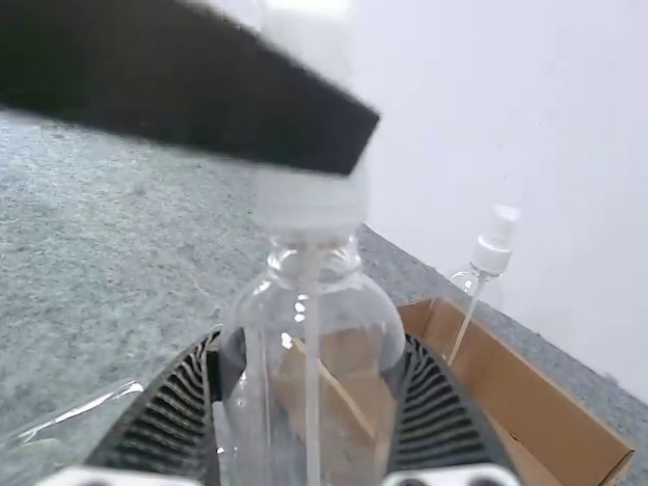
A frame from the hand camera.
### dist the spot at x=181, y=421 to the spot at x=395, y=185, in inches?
Approx. 21.5 in.

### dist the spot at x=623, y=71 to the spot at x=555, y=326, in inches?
Approx. 10.6 in.

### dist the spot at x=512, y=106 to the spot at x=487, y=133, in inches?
Approx. 1.5 in.

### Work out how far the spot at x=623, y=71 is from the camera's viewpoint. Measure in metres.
Approx. 0.419 m.

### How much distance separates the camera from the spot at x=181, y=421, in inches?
Approx. 3.6 in.

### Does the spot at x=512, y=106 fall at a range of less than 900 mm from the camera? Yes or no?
Yes.

